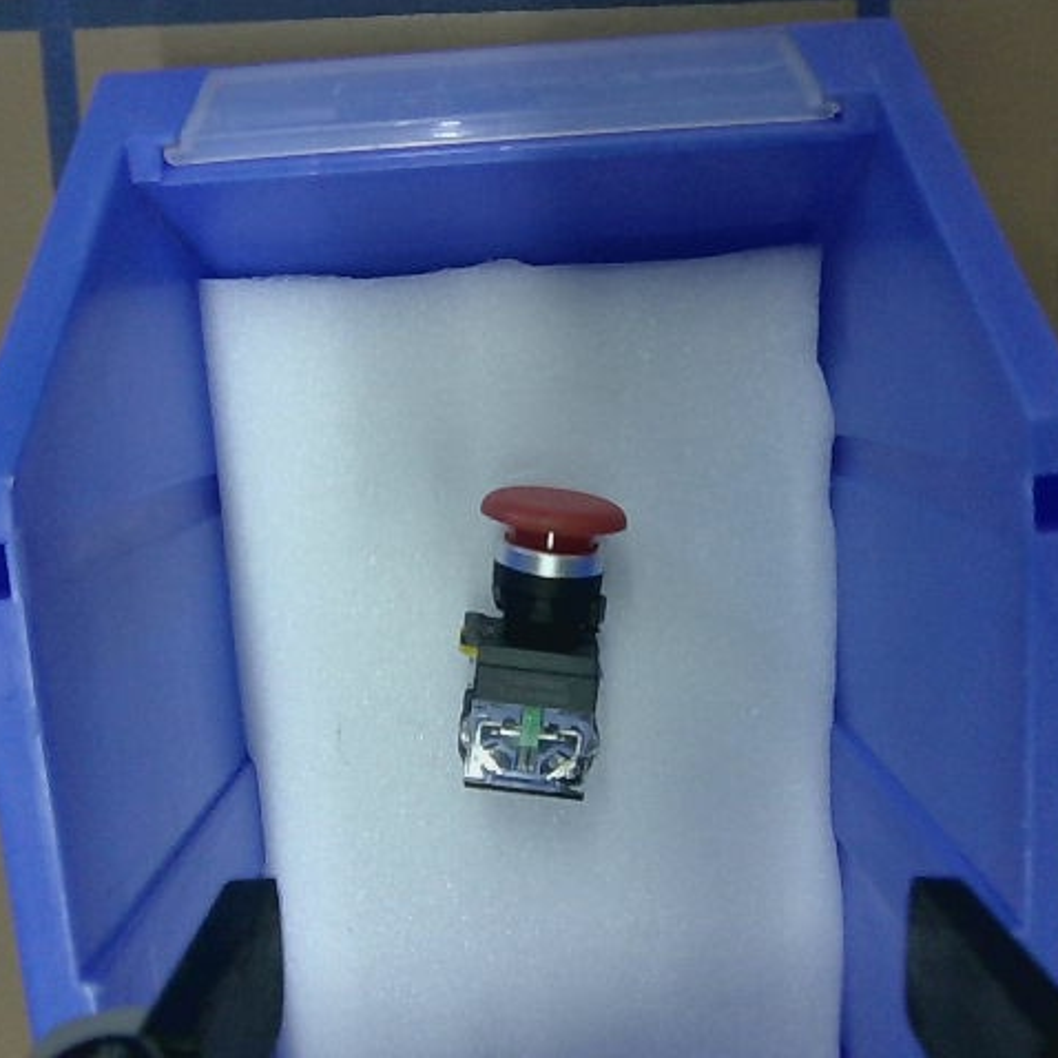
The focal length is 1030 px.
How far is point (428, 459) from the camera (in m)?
0.286
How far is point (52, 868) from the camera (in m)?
0.195
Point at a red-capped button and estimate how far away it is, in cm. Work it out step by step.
Location: (545, 516)
Endpoints: (480, 508), (620, 530)
Span in the image = sqrt((620 - 480)**2 + (530 - 508)**2) = 142 px
True span ~ 3.7 cm
Distance from the camera = focal length * true span / span in the image = 1030 * 3.7 / 142 = 26.8 cm
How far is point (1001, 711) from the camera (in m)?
0.201
